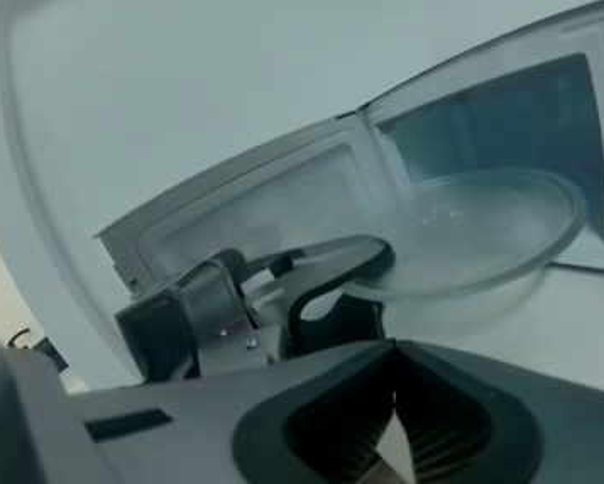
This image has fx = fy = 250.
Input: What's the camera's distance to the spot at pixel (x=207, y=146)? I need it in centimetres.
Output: 50.9 centimetres
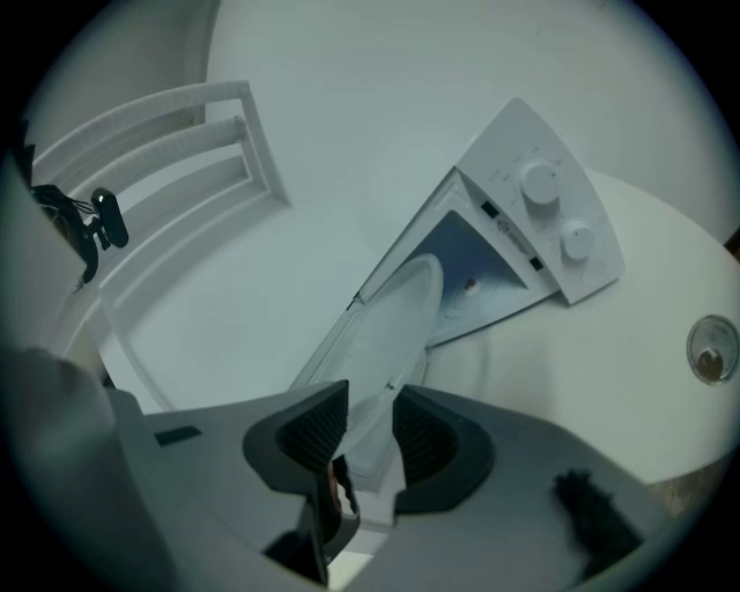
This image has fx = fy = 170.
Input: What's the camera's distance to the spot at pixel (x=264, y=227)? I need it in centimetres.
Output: 68.2 centimetres
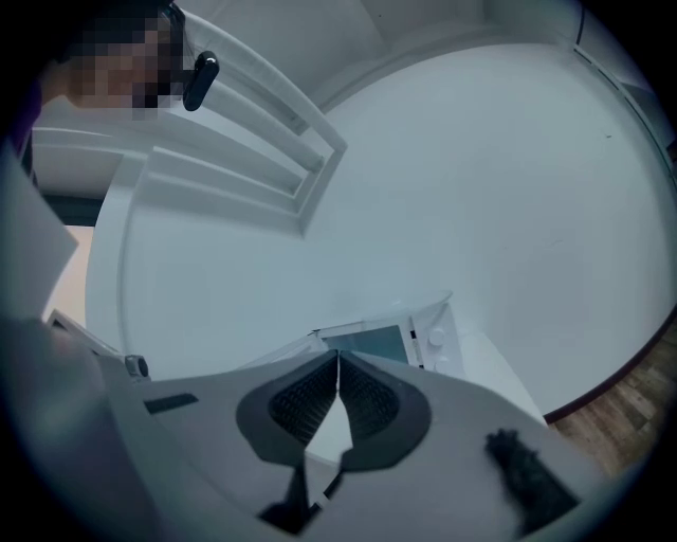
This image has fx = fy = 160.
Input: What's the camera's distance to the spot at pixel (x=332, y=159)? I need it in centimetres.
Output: 93.5 centimetres
